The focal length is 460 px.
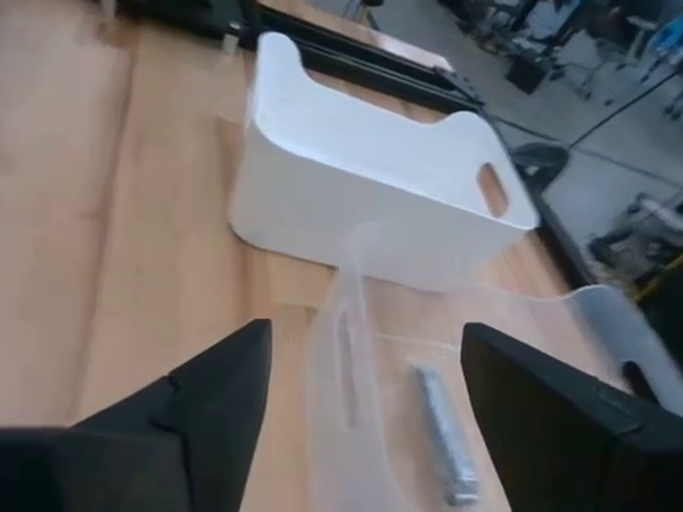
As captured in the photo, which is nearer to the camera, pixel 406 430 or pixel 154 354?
pixel 154 354

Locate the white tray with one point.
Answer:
(380, 171)

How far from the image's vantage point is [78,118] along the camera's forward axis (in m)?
0.30

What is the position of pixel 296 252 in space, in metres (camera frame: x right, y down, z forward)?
(-0.029, -0.002, 0.298)

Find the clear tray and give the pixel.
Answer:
[451, 384]

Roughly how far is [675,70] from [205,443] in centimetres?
539.5

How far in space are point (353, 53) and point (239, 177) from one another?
33.3cm

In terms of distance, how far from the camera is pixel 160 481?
0.174 feet

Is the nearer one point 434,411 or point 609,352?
point 434,411

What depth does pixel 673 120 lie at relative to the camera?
4.29m

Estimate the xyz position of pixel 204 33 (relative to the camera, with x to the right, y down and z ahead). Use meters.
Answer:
(-0.128, -0.208, 0.429)

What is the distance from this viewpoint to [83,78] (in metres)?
0.33

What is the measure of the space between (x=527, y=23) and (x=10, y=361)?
438.1 centimetres

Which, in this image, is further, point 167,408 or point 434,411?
point 434,411

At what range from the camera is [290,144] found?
0.37 metres

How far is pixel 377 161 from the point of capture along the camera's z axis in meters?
0.39

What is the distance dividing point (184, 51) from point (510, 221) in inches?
12.32

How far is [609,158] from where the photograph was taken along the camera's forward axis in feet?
11.56

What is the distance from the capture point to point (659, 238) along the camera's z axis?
2.70 meters
